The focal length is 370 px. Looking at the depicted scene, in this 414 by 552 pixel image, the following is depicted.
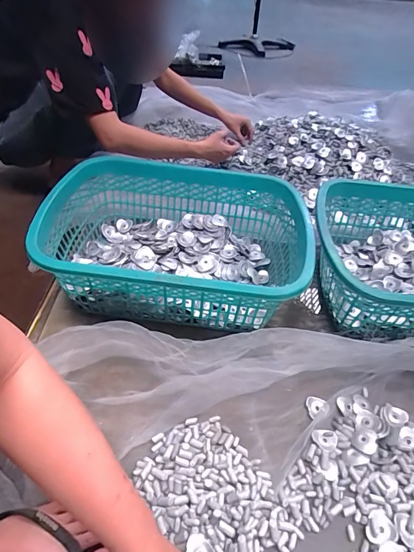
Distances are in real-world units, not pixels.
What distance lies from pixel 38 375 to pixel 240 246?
1.752 ft

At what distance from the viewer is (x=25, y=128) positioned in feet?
3.26

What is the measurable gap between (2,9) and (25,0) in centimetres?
8.6

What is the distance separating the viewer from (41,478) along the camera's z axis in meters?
0.32

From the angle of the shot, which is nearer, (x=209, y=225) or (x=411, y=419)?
(x=411, y=419)

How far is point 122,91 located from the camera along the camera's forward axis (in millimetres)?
1223

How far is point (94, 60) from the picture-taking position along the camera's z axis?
2.692 ft

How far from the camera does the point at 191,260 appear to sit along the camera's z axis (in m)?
0.70

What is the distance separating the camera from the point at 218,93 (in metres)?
1.36

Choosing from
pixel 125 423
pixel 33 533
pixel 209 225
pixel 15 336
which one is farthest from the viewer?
pixel 209 225

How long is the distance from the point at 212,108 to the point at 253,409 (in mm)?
976

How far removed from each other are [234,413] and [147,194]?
481 mm

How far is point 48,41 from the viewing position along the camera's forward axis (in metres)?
0.81

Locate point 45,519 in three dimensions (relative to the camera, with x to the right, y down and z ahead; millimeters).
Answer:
(-180, 271, 411)

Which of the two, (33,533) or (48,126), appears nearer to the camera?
(33,533)

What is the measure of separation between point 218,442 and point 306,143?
0.83 metres

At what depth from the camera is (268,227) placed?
82.3cm

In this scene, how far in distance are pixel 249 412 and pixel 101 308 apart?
30.5cm

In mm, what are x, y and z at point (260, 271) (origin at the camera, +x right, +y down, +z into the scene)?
(111, -10, 770)

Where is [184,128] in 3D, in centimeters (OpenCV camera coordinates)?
(-7.2, -47.1, 117.9)

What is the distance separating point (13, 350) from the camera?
12.11 inches

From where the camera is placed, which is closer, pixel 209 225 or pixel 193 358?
pixel 193 358

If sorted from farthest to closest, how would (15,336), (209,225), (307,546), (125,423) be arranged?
(209,225)
(125,423)
(307,546)
(15,336)
